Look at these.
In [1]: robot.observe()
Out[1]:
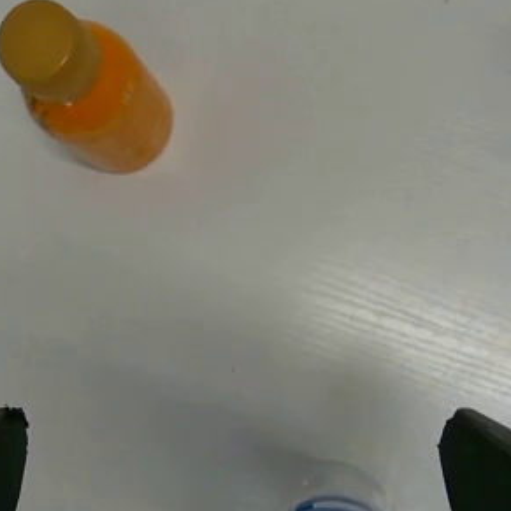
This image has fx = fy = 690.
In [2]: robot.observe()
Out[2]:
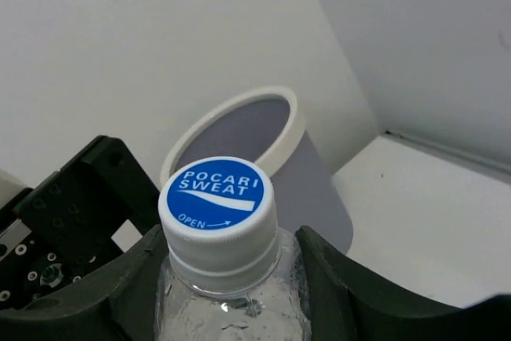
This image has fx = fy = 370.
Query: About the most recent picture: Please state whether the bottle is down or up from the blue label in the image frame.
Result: down
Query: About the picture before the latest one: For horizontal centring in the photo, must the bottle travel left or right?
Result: right
